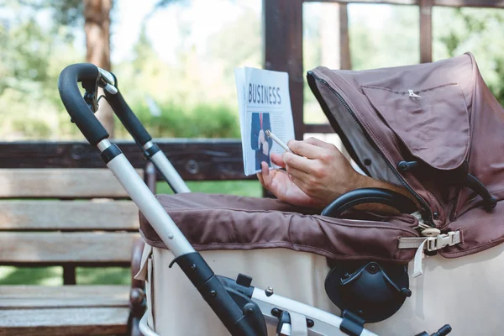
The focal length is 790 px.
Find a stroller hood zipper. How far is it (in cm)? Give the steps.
Pixel: (370, 139)
Opposite edges: (309, 72), (433, 227)
Size in pixels = sqrt((433 - 309)^2 + (227 - 72)^2) = 198 px
Actual size ≈ 32.6 cm
Depth = focal length * actual size / size in pixels = 790 * 32.6 / 198 = 130.1 cm
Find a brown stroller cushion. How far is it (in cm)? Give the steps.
Pixel: (281, 228)
Opposite edges: (140, 213), (415, 236)
Size in pixels = sqrt((415 - 140)^2 + (236 - 213)^2) = 276 px
Actual size ≈ 43.3 cm
Depth = focal length * actual size / size in pixels = 790 * 43.3 / 276 = 123.9 cm
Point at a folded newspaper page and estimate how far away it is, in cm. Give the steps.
Pixel: (263, 114)
Opposite edges: (259, 170), (263, 70)
Size in pixels = sqrt((263 - 259)^2 + (170 - 70)^2) = 100 px
Actual size ≈ 18.9 cm
Depth = focal length * actual size / size in pixels = 790 * 18.9 / 100 = 149.3 cm
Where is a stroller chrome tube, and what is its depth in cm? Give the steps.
Pixel: (147, 203)
Opposite edges: (101, 141), (186, 254)
Size in pixels = sqrt((186 - 101)^2 + (254 - 141)^2) = 141 px
Actual size ≈ 21.5 cm
Depth = focal length * actual size / size in pixels = 790 * 21.5 / 141 = 120.5 cm
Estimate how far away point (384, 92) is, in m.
1.376
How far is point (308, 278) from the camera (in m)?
1.242
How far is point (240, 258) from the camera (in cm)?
125.0
